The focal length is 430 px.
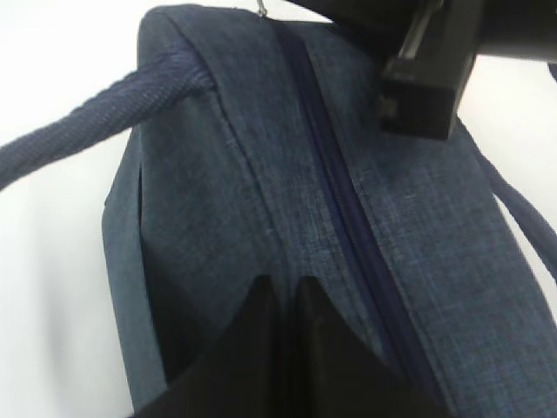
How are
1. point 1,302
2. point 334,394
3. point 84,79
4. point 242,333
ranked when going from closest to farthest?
point 334,394 < point 242,333 < point 1,302 < point 84,79

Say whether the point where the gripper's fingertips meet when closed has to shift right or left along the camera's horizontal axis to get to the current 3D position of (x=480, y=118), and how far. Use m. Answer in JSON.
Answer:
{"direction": "right", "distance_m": 0.212}

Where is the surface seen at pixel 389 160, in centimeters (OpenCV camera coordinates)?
(3.4, -1.0, 13.0)

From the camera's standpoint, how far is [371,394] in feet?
0.22

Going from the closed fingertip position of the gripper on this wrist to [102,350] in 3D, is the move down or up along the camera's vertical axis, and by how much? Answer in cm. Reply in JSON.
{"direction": "down", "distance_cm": 6.4}

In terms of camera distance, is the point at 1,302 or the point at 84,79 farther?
the point at 84,79

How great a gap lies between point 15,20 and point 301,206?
0.35 m

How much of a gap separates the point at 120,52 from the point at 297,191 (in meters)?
0.31

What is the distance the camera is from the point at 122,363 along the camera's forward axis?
0.27 metres

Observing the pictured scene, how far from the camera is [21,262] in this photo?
10.76 inches

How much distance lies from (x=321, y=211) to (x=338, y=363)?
4.8 cm

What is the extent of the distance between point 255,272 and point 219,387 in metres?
0.04

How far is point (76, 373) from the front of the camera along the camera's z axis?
25.6 cm

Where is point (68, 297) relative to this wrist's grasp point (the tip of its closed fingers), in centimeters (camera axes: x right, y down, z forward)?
(-13.5, 3.3, 15.2)

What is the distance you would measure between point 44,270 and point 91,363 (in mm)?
66

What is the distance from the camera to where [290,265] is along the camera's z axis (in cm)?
10.9

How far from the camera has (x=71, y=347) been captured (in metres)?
0.26

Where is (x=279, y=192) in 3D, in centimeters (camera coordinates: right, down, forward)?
(0.0, -0.1, 11.4)

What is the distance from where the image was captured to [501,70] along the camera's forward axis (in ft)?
1.66

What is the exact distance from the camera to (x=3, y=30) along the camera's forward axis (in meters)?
0.34

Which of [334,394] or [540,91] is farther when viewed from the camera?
[540,91]

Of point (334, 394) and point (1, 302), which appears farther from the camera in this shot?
point (1, 302)

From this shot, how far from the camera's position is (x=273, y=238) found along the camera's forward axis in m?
0.11

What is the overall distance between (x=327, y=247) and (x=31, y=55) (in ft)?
1.08

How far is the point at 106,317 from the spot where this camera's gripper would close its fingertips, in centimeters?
19.5

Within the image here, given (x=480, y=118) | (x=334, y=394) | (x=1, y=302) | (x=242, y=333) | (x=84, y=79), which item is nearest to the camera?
(x=334, y=394)

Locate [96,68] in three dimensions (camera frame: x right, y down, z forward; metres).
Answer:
(-0.149, -0.103, 0.351)
